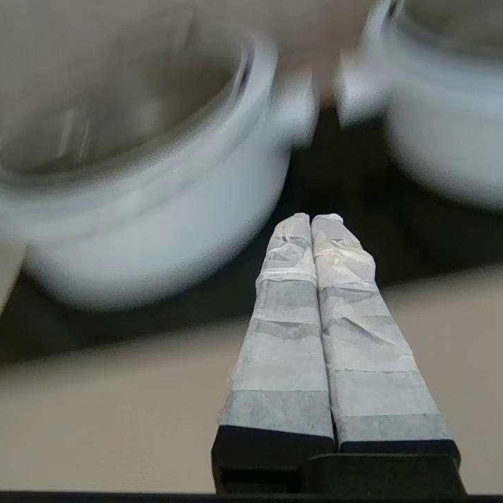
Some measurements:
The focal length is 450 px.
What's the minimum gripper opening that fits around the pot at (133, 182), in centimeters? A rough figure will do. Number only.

30

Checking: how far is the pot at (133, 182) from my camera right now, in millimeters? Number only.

362

